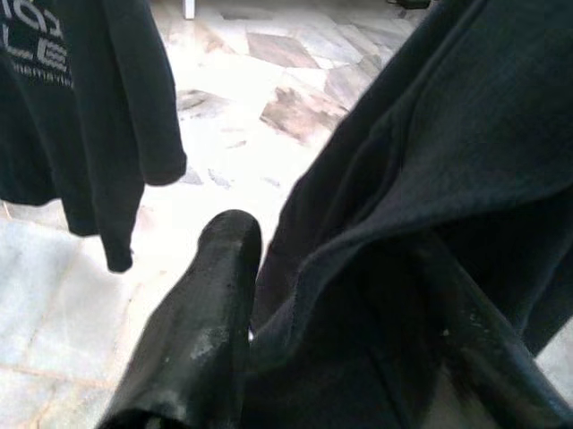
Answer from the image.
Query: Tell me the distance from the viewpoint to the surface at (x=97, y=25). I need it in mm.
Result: 305 mm
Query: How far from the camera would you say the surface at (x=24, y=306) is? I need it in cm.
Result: 68.9 cm
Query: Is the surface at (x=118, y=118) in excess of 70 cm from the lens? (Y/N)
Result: N
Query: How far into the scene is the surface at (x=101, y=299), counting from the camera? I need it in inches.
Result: 28.6 in
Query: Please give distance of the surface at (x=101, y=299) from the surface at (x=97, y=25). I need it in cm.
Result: 57.9 cm
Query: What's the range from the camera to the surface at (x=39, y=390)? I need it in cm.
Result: 61.0 cm
